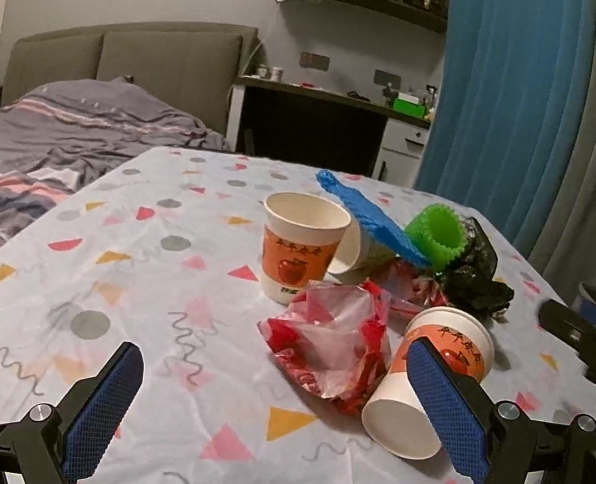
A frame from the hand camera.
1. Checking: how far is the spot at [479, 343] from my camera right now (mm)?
179 mm.
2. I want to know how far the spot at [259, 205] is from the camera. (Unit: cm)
46.1 cm.
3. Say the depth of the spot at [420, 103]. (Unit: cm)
164.8 cm.
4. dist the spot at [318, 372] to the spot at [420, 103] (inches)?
72.3 in.
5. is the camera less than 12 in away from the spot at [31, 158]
No.
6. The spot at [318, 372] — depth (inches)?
7.2 in.
